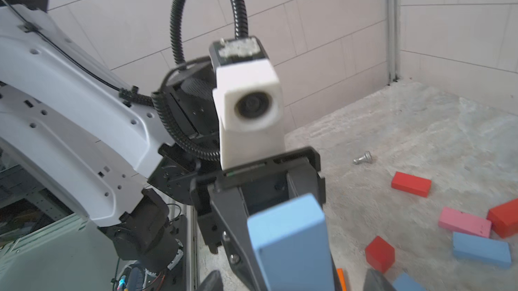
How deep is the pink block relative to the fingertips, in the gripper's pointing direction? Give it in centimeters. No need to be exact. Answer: 21 centimeters.
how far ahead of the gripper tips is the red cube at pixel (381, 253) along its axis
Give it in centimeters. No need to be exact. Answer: Looks like 17 centimeters.
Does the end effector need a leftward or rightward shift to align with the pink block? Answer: Should be right.
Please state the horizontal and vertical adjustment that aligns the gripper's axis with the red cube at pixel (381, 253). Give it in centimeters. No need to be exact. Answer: The gripper should go 12 centimeters right and 19 centimeters down.
